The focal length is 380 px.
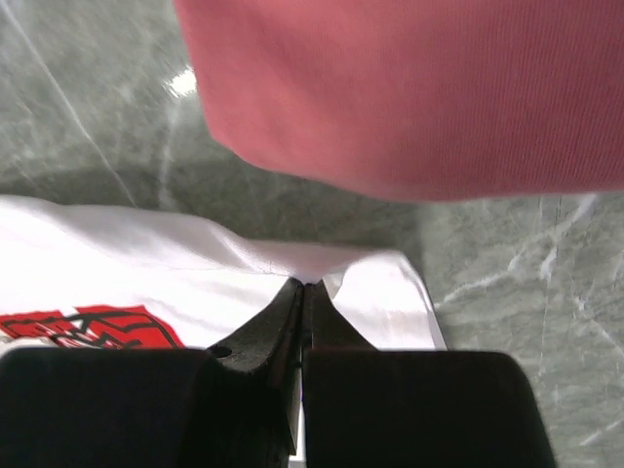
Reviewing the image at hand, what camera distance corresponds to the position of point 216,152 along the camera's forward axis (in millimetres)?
204

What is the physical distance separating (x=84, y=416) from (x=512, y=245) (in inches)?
7.83

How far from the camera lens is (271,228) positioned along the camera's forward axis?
22.8 cm

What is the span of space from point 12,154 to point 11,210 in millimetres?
39

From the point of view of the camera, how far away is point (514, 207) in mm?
179

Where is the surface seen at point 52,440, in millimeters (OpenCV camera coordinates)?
(-21, 16, 29)

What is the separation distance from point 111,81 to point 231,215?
0.093m

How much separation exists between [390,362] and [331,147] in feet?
0.253

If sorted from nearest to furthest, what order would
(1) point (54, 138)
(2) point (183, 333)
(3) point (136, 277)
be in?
(1) point (54, 138) → (3) point (136, 277) → (2) point (183, 333)

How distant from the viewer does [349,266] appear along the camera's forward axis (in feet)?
0.719

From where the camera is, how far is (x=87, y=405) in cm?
3.1

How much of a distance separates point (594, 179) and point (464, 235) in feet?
0.362

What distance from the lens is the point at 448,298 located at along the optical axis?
8.89 inches

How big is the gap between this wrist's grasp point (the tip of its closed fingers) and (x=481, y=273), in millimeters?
110

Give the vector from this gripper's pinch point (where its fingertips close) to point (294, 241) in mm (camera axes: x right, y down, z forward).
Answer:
(-9, -13, 80)

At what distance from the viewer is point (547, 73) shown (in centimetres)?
7.6

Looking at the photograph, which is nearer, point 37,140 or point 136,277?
point 37,140

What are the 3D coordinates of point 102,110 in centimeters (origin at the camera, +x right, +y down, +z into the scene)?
(-11.7, -6.6, 20.5)

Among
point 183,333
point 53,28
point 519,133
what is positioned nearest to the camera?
point 519,133

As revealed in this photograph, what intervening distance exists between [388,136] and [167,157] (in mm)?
159

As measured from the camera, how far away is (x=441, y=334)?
24.5cm

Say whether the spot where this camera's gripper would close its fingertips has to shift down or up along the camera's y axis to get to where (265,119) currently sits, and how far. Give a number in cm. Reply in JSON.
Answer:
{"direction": "up", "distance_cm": 4.9}

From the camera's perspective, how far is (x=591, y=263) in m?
0.187

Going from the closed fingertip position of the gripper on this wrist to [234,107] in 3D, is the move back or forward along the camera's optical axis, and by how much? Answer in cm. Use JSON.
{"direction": "back", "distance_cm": 4.3}

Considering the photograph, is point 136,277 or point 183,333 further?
point 183,333

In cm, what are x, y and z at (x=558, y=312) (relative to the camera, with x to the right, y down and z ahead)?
(13.2, 4.5, 21.1)

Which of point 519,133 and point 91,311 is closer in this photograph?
point 519,133
